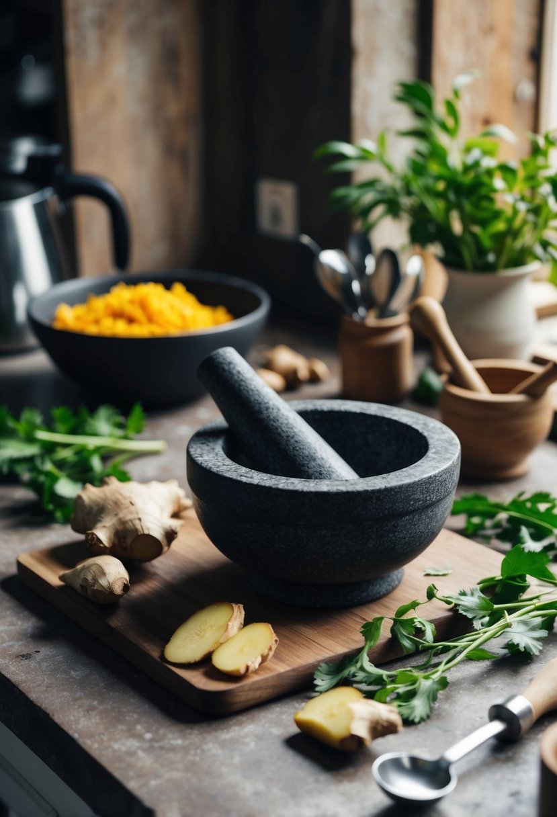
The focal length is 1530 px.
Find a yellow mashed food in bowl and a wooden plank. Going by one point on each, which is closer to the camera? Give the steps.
Yellow mashed food in bowl: pixel (140, 311), depth ≈ 134.1 cm
Wooden plank: pixel (227, 583), depth ≈ 99.4 cm
Comparison: 99.4 < 134.1
Closer to the camera: wooden plank
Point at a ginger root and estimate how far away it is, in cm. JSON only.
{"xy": [129, 517], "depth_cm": 100.4}
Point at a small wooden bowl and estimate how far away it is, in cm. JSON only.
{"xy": [497, 420], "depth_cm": 115.5}
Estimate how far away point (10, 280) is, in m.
1.483
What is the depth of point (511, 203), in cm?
129.0
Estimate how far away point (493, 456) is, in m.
1.167
